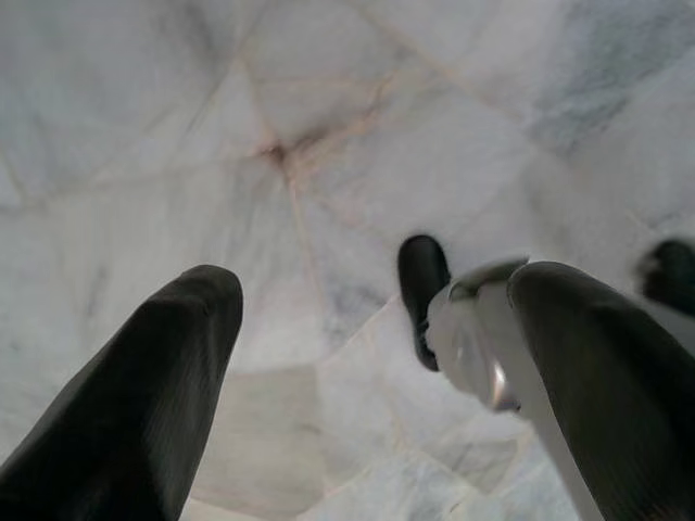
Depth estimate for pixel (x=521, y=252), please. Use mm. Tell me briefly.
620 mm from the camera.
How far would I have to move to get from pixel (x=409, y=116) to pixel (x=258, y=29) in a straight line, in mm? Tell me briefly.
approx 236 mm
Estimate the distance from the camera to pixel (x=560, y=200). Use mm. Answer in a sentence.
The depth is 608 mm.
